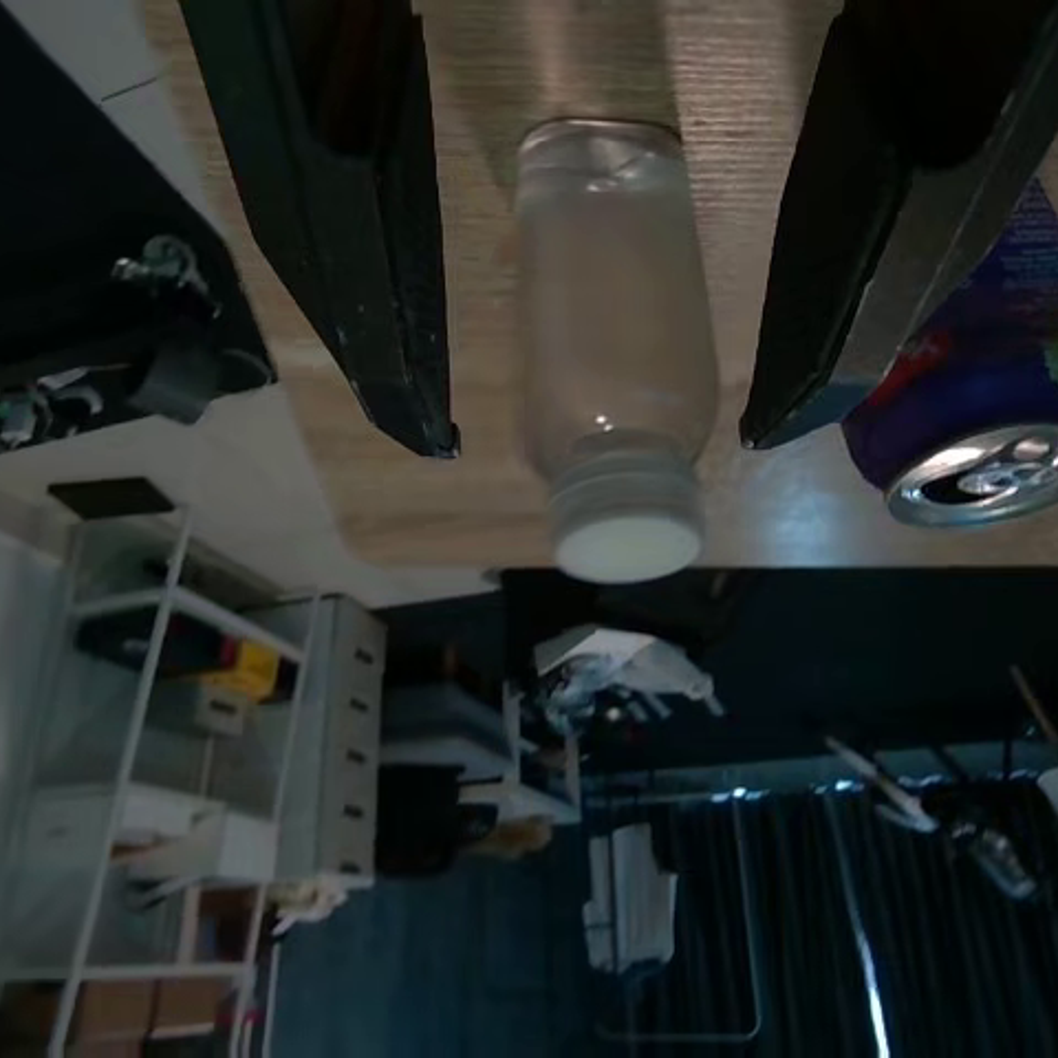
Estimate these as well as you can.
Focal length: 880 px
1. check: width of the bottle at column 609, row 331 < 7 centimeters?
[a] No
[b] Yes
b
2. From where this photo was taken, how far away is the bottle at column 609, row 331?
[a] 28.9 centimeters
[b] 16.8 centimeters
b
